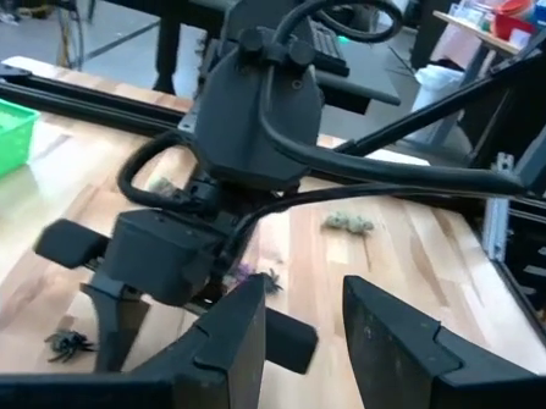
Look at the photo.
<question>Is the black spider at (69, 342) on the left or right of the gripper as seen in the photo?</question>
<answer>left</answer>
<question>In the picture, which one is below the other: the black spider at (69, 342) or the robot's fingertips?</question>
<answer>the black spider at (69, 342)</answer>
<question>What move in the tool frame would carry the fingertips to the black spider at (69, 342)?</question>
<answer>left by 15.2 centimeters / down by 11.8 centimeters / forward by 13.4 centimeters</answer>
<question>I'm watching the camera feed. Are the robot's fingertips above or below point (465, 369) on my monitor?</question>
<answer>above</answer>
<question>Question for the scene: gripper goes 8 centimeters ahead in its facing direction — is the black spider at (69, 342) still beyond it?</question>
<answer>yes</answer>
